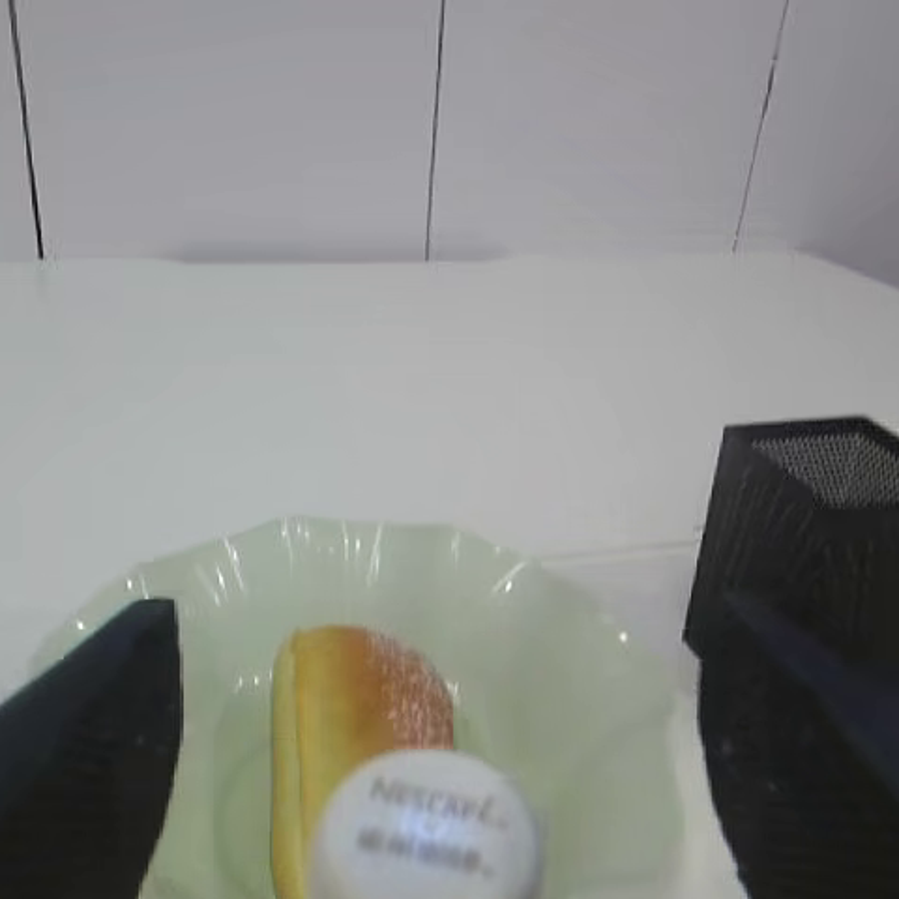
The bread within 0.11m of the fingers' ends? (Y/N)
Answer: N
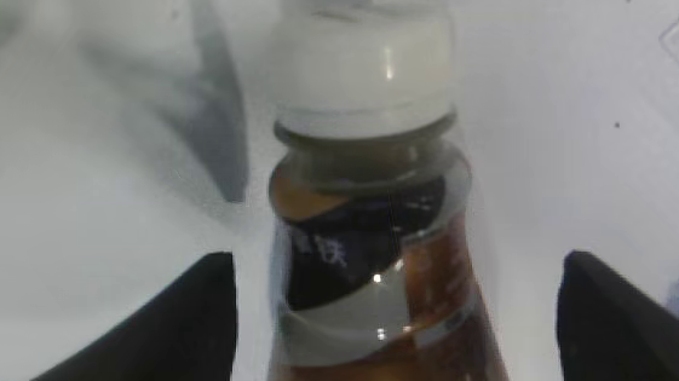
The white cap within 0.04m of the fingers' ends? (Y/N)
Answer: N
